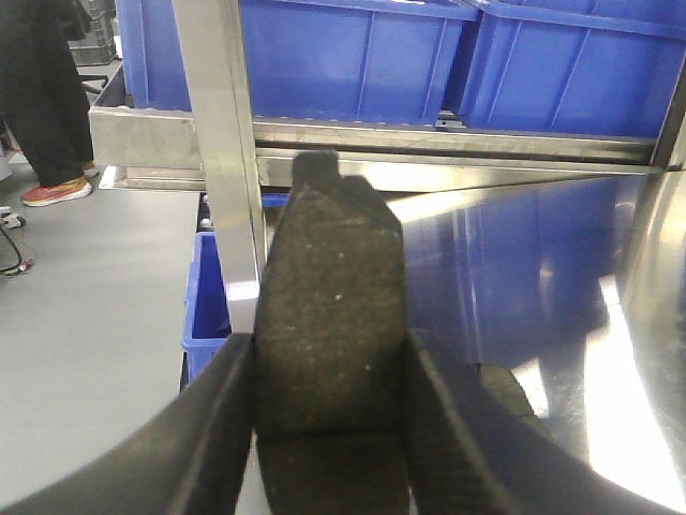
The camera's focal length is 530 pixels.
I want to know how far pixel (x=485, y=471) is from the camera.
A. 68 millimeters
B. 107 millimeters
A.
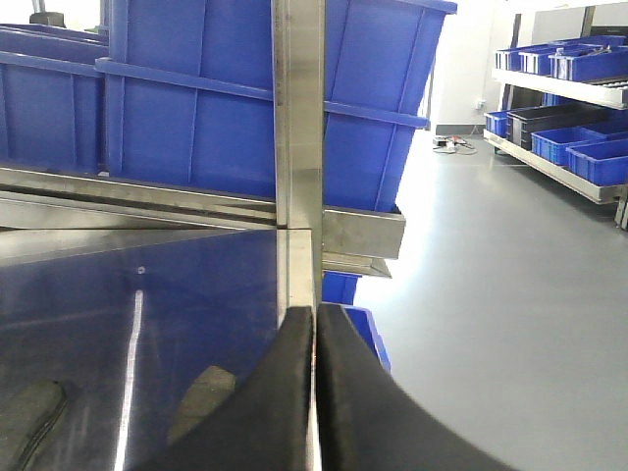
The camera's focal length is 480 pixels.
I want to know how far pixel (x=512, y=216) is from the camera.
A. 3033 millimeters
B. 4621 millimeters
A.
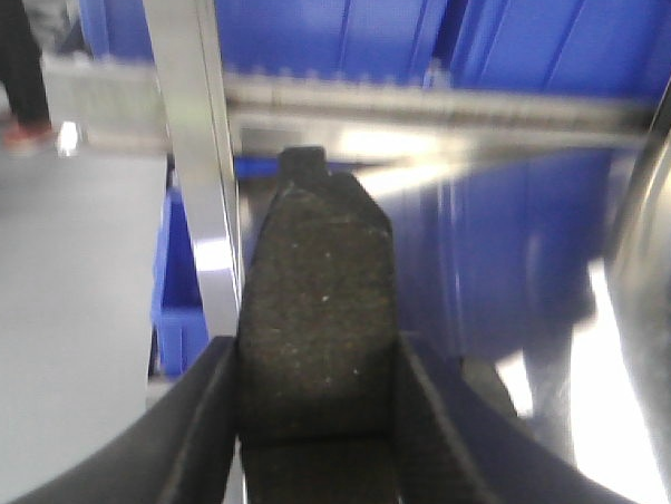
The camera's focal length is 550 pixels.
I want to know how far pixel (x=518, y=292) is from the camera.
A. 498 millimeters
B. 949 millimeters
A.
